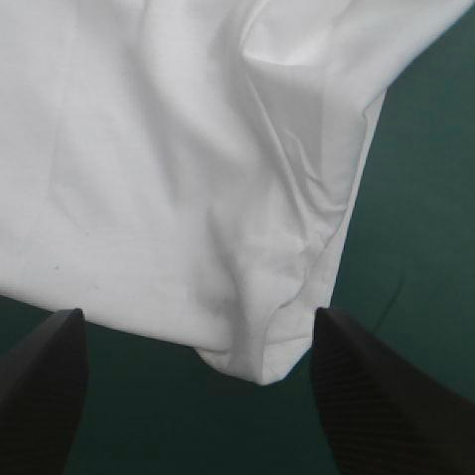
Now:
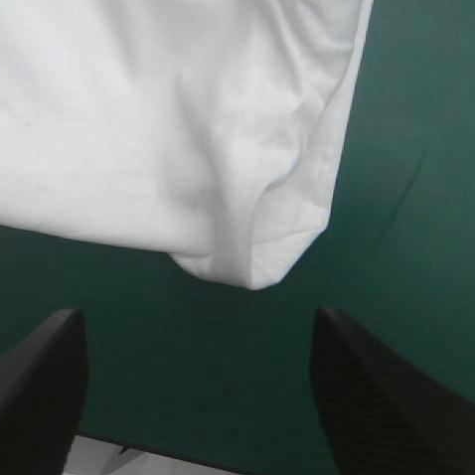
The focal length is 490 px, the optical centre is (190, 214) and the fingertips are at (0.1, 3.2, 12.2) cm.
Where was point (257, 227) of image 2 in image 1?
[268, 335]
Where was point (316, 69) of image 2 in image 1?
[319, 221]
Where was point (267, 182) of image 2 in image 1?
[279, 304]
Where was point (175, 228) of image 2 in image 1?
[201, 327]
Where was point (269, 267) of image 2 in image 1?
[276, 366]
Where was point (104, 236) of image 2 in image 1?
[143, 329]
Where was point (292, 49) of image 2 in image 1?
[301, 207]
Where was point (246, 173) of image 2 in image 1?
[263, 296]
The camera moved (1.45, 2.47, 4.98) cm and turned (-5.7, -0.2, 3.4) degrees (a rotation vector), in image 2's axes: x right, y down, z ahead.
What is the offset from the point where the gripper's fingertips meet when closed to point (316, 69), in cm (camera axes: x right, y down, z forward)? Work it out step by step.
Same point in image 1: (319, 221)
Lens distortion: small
With the camera's turn undone = (319, 221) rotated by (5.7, 0.2, -3.4) degrees = (320, 164)
Shift in y = 164 - 69 = 95 px
Pixels from centre = 164 - 214 = -50 px
Depth = (focal length × move down - pixels from centre × move ahead) / shift = (490 × 2.47 - (-50) × 4.98) / 95 = (1210.3 - (-249)) / 95 = 1459.3 / 95 = 15.4 cm
Right of the camera = (x - centre x) × depth / focal length = (316 - 190) × 15.4 / 490 = 4.0 cm
Down from the camera = (y - centre y) × depth / focal length = (69 - 214) × 15.4 / 490 = -4.6 cm
Offset = (right, down, depth) - fingertips = (4.0, -4.6, 15.4) - (0.1, 3.2, 12.2) = (3.9, -7.8, 3.2) cm
Between the fingers? no
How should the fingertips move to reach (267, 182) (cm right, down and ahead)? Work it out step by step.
Same point in image 1: (279, 304)
Lens distortion: small
With the camera's turn undone = (279, 304) rotated by (5.7, 0.2, -3.4) degrees = (283, 249)
Shift in y = 249 - 182 = 67 px
Pixels from centre = 249 - 214 = 35 px
Depth = (focal length × move down - pixels from centre × move ahead) / shift = (490 × 2.47 - 35 × 4.98) / 67 = (1210.3 - 174.3) / 67 = 1036 / 67 = 15.5 cm
Right of the camera = (x - centre x) × depth / focal length = (267 - 190) × 15.5 / 490 = 2.4 cm
Down from the camera = (y - centre y) × depth / focal length = (182 - 214) × 15.5 / 490 = -1.0 cm
Offset = (right, down, depth) - fingertips = (2.4, -1.0, 15.5) - (0.1, 3.2, 12.2) = (2.3, -4.2, 3.3) cm
Between the fingers? no
